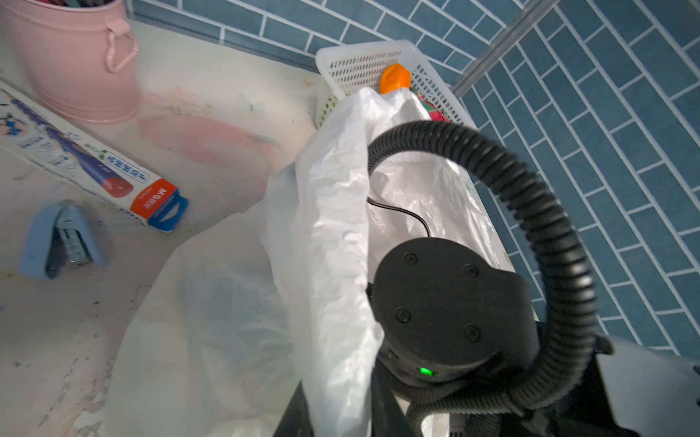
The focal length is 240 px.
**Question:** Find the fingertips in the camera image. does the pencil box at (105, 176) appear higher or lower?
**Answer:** higher

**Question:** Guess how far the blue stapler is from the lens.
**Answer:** 8.6 inches

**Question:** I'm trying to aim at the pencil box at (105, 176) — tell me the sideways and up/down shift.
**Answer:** left: 9.5 inches / up: 1.0 inches

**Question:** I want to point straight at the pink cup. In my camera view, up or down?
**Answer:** up

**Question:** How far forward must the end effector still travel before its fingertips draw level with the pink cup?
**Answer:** 7.7 inches

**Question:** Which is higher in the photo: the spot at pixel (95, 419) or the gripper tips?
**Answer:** the gripper tips

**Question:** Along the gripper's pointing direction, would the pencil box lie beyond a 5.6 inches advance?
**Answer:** yes

